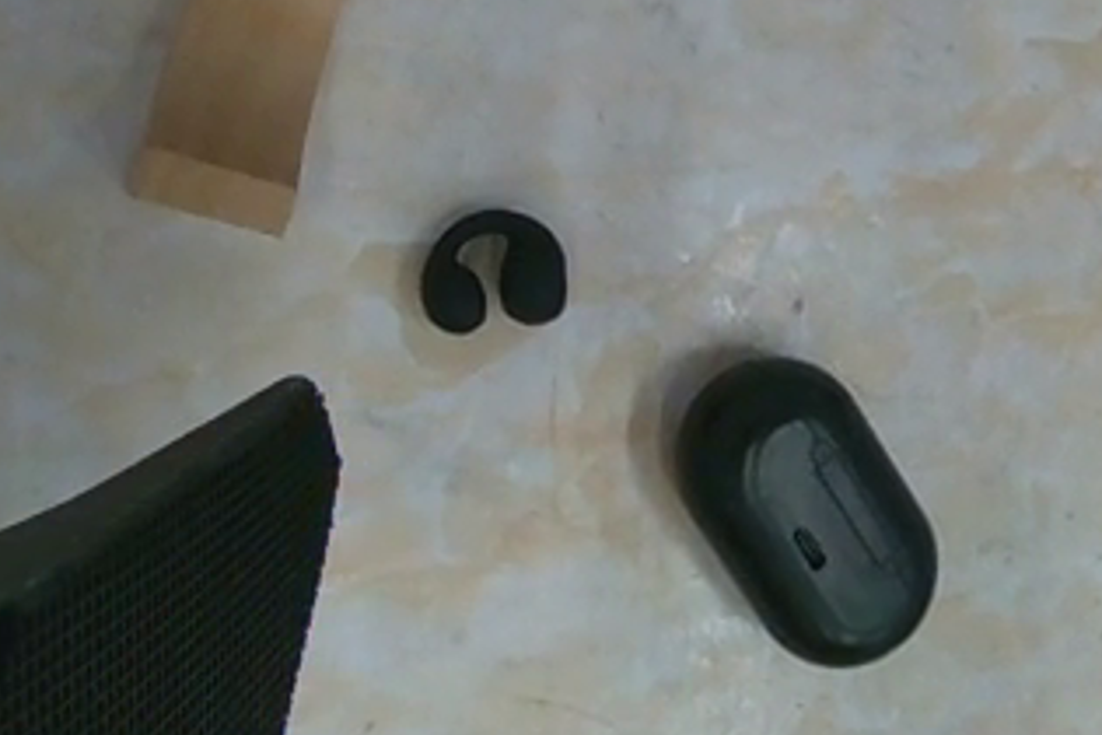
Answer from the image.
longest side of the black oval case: 6.6cm
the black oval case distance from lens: 28.9cm
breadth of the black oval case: 3.7cm
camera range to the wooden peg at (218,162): 24.5cm
